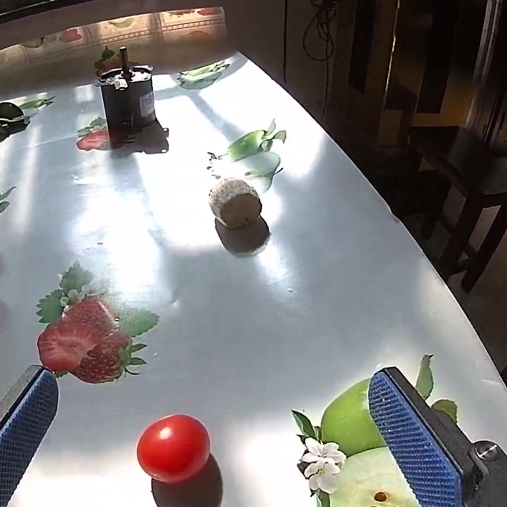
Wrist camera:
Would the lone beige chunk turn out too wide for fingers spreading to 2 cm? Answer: yep
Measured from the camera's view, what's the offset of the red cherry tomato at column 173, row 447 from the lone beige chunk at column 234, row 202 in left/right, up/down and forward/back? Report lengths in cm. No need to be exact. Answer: left by 3 cm, then down by 11 cm, then back by 11 cm
